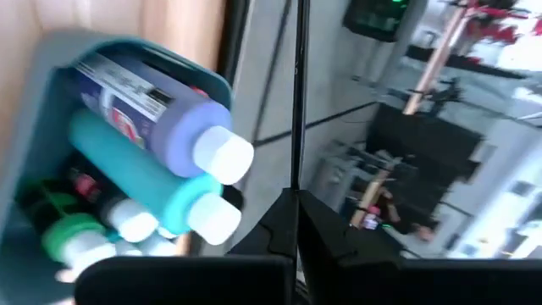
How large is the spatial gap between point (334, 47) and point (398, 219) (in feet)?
7.617

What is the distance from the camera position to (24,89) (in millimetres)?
179

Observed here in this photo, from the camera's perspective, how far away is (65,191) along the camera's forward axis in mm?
217

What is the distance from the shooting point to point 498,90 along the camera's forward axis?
277.2cm

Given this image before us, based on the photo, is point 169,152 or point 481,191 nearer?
point 169,152

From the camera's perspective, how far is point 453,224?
3.403m

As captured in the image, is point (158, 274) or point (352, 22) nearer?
point (158, 274)

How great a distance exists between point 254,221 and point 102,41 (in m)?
2.900

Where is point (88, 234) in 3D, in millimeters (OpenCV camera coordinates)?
(-130, 57, 195)

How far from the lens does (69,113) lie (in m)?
0.223

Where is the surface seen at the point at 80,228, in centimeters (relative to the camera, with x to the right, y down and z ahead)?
(-13.7, 5.3, 19.6)

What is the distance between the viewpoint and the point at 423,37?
112.72 inches

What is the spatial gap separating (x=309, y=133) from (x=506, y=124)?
2098 millimetres

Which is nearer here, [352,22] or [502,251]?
[352,22]

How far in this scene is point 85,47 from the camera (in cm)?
14.6

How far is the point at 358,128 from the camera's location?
3.705 metres

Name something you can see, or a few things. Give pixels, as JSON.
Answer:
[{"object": "thin brush", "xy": [296, 94]}]

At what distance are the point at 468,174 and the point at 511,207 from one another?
27.22 inches
